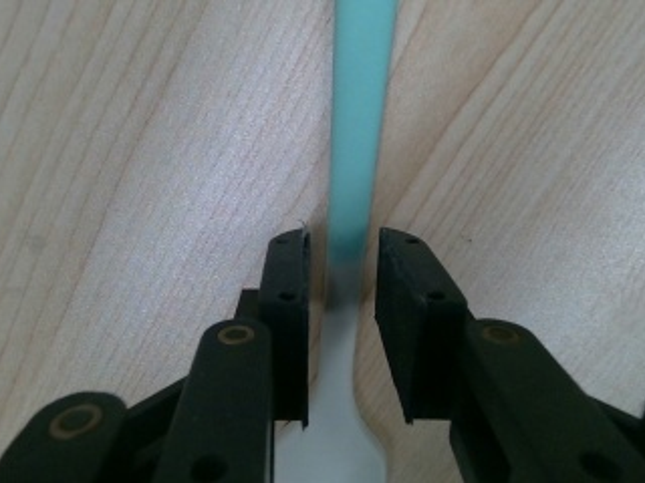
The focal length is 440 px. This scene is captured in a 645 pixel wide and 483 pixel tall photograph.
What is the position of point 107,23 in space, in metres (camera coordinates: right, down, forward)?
(-0.055, -0.056, 0.108)

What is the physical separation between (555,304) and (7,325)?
5.96 inches

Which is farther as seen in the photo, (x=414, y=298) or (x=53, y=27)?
(x=53, y=27)

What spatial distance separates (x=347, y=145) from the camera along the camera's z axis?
108 mm

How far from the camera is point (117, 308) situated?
11.9 centimetres

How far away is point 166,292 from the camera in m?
0.118

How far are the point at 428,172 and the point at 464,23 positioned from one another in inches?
1.42

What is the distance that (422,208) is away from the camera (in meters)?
0.113

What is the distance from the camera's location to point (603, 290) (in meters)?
0.115

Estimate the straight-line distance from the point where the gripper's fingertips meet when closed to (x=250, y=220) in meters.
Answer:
0.026

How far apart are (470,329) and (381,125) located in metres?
0.058

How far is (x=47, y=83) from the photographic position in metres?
0.110

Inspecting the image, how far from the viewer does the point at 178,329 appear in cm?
12.0

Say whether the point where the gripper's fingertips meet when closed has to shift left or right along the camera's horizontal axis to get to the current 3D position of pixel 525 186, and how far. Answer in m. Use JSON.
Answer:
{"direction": "right", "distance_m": 0.047}

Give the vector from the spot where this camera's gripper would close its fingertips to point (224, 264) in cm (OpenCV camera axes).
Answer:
(-3.0, -0.1, 0.3)

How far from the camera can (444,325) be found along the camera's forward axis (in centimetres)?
7.4

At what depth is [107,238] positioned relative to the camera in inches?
4.57

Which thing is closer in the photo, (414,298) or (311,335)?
(414,298)

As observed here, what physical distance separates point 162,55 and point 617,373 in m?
0.144

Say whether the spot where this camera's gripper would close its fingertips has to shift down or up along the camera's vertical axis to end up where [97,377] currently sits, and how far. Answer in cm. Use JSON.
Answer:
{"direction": "down", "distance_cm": 3.2}

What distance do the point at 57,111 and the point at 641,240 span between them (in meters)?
0.153

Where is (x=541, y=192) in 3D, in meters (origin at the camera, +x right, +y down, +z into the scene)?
(0.054, -0.012, 0.112)

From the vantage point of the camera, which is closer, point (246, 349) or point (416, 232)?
point (246, 349)

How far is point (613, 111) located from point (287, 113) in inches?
3.11

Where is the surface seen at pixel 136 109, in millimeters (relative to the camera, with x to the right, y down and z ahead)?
(-48, -34, 111)
